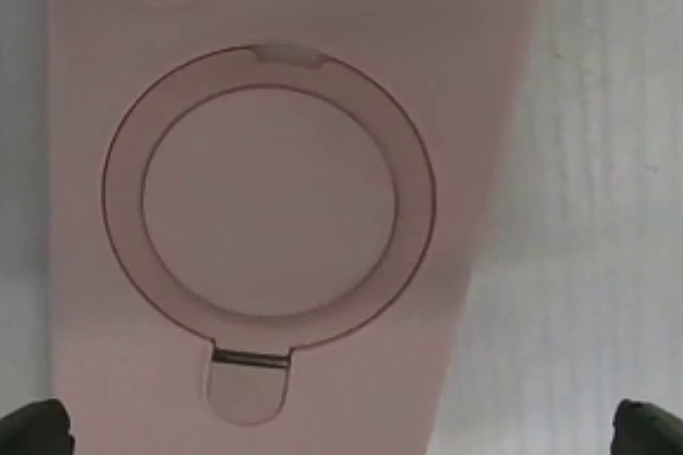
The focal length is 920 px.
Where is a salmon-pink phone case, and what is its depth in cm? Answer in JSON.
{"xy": [278, 123], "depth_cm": 15.5}
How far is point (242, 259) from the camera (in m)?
0.169
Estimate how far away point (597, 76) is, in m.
0.152
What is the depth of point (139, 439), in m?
0.192
